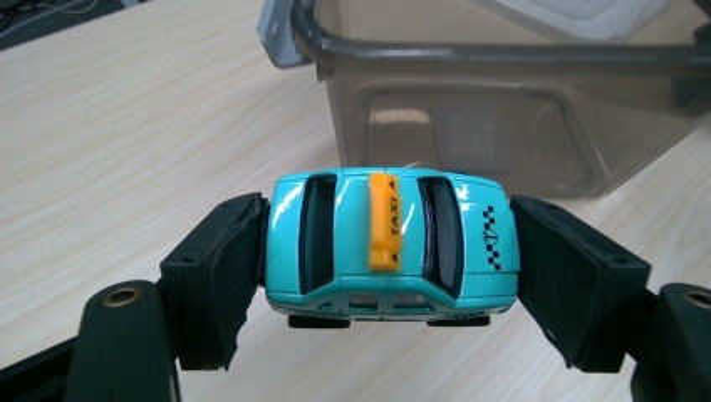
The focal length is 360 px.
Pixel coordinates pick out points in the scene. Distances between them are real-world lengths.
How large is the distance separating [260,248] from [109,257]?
204mm

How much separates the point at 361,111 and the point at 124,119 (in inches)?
9.35

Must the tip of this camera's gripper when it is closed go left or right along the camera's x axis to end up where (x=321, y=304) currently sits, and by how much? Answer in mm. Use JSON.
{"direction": "left", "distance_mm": 18}

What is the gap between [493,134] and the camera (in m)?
0.198

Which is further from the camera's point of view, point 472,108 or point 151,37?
point 151,37

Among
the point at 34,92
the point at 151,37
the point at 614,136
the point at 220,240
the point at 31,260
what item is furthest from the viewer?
the point at 151,37

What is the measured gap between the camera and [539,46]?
0.487ft

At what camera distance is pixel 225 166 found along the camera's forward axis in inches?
10.99

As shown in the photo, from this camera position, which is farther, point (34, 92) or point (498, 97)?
point (34, 92)

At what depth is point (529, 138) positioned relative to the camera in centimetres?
20.1

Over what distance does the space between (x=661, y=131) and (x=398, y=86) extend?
14.6 cm

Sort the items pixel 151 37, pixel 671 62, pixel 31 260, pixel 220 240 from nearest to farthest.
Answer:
pixel 220 240 < pixel 671 62 < pixel 31 260 < pixel 151 37

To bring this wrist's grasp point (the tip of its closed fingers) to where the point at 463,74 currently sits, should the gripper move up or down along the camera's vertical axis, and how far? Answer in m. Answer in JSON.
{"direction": "up", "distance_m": 0.060}

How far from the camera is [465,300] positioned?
0.081 metres

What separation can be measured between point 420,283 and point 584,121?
16.1 centimetres

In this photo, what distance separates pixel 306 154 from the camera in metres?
0.286

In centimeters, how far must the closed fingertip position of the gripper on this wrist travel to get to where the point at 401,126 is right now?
9.5

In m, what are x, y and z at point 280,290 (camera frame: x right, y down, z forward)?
(-0.016, 0.020, 0.082)

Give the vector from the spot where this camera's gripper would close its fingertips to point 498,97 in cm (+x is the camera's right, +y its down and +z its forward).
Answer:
(5.8, -5.5, 5.9)

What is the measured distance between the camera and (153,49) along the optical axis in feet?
1.203

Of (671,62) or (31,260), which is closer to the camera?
(671,62)

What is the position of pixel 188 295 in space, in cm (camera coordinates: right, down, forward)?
(-3.0, 1.7, 6.5)

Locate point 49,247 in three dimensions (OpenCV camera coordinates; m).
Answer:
(-0.205, 0.032, 0.242)

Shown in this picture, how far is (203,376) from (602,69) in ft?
0.796

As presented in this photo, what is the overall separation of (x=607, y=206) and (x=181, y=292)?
288 millimetres

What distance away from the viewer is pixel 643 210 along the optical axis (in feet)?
0.843

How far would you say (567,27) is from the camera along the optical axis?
0.363 m
